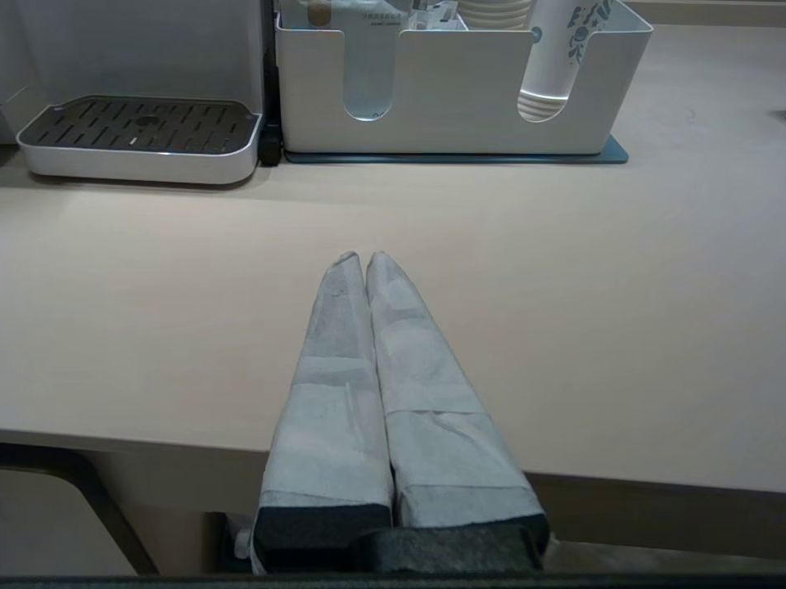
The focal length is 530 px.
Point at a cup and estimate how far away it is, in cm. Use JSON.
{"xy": [556, 50], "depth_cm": 40.6}
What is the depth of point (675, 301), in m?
0.337
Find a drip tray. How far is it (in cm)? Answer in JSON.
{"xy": [119, 137], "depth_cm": 42.6}
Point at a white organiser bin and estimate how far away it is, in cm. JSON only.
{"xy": [453, 115], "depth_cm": 43.3}
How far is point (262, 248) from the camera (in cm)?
37.3
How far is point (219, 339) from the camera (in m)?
0.313
